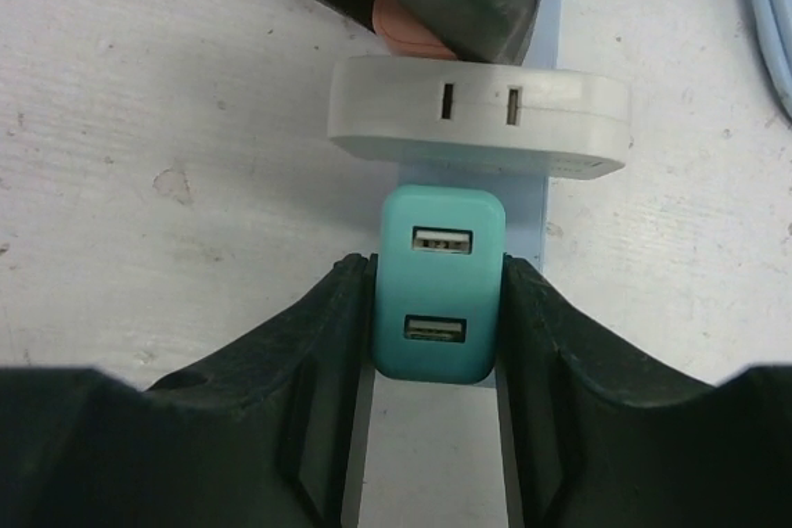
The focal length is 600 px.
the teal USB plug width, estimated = 2.6 centimeters
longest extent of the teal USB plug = 4.1 centimeters
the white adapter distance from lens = 12.0 centimeters
